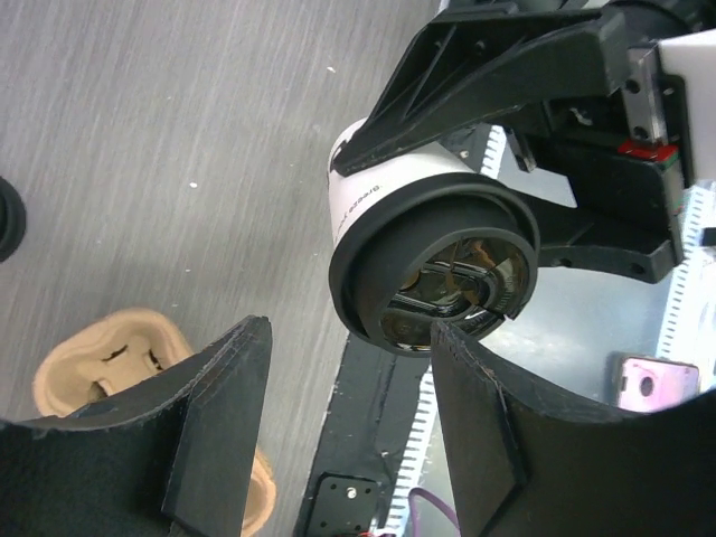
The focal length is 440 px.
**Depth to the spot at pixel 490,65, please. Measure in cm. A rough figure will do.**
I'd say 15 centimetres.

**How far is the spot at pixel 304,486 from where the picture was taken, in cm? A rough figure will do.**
Maybe 46 centimetres.

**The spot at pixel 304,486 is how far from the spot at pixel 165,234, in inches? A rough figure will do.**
approx 11 inches

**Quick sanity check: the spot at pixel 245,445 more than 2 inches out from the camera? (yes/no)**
yes

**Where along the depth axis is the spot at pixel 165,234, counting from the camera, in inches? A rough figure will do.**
I'd say 16 inches.

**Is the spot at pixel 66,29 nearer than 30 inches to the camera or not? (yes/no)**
yes

